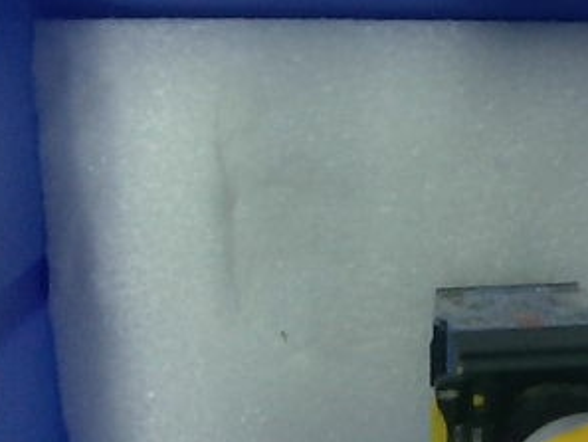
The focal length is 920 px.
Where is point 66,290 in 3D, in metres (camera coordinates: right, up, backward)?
(-0.049, -0.015, -0.211)

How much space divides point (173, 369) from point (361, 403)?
4.3cm

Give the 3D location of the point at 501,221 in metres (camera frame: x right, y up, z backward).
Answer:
(0.046, 0.000, -0.199)

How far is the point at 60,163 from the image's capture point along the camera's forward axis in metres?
0.21

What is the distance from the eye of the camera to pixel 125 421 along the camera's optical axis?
0.713ft

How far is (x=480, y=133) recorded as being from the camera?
0.20 metres

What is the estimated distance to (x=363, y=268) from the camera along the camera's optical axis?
8.04 inches

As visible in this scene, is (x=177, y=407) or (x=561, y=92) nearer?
(x=561, y=92)

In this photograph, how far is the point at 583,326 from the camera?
0.576ft

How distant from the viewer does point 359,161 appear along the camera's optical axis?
0.20m

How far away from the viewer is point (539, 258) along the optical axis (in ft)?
0.66

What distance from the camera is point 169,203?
0.20 meters

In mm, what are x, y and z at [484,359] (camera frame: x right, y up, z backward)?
(35, -26, -170)

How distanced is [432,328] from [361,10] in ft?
0.24

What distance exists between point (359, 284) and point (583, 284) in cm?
5.0

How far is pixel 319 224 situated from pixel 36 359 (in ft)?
0.22

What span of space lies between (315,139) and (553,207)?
55mm

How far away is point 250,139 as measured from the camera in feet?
0.66

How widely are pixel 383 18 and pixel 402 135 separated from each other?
0.03 meters

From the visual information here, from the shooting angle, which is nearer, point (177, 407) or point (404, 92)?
point (404, 92)
